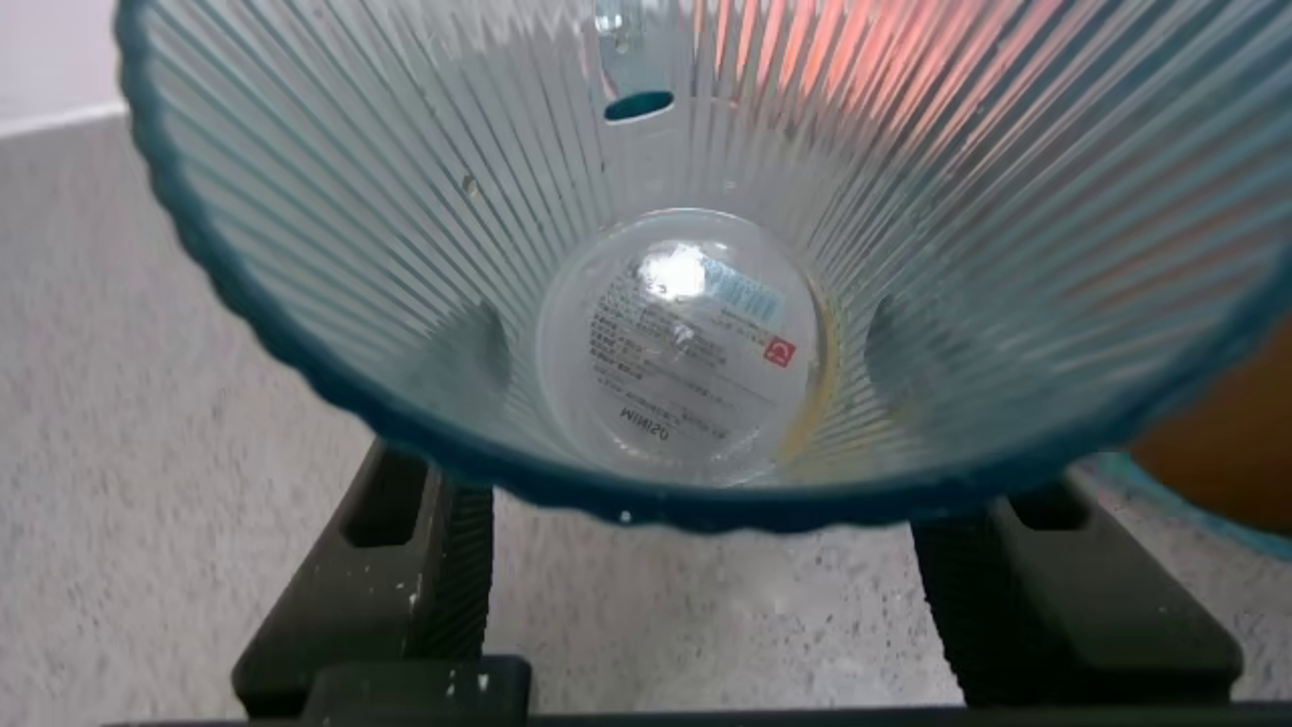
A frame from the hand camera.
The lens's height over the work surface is 0.334 m.
